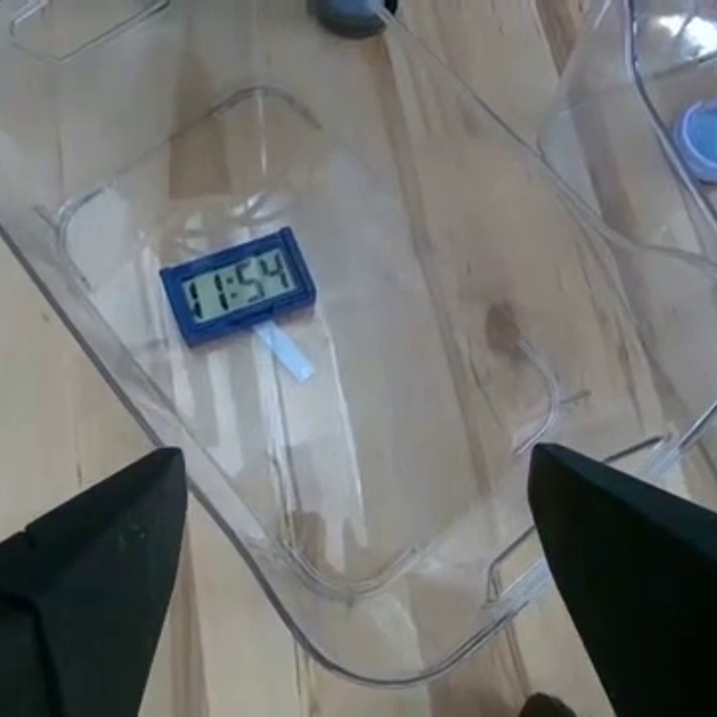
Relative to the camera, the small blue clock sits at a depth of 28.6 cm.
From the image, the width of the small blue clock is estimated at 3.8 cm.
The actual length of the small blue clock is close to 6.2 cm.
